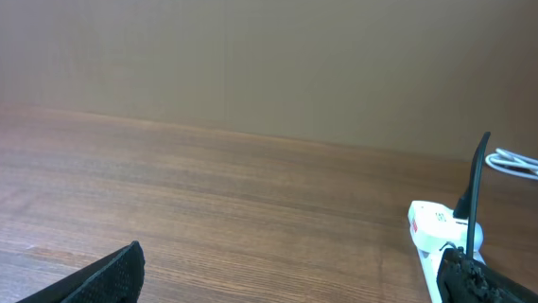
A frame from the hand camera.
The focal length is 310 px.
To be in line with the socket @ (437, 230), the fingertips should slide 15.2 cm to the right.
Counting only the direction the gripper points, the socket @ (437, 230) is ahead of the jaw tips by 18.8 cm.
